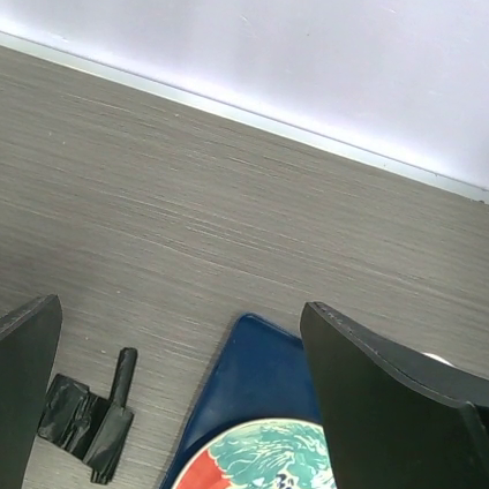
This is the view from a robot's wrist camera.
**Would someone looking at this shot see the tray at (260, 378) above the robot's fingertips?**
No.

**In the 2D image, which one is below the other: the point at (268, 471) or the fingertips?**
The point at (268, 471).

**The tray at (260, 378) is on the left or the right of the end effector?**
Right.

